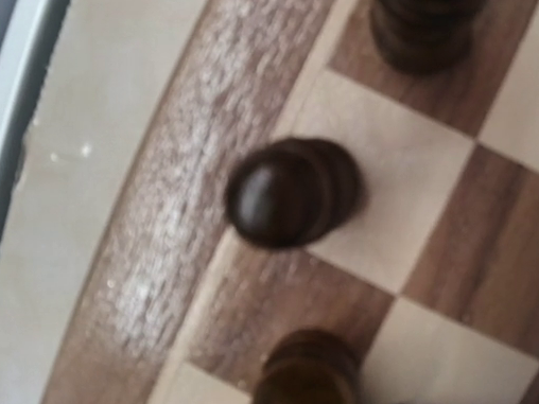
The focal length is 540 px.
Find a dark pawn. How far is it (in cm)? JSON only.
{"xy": [293, 191], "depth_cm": 5.5}
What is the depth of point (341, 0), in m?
0.095
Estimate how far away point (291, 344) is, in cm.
8.7
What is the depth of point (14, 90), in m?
0.127
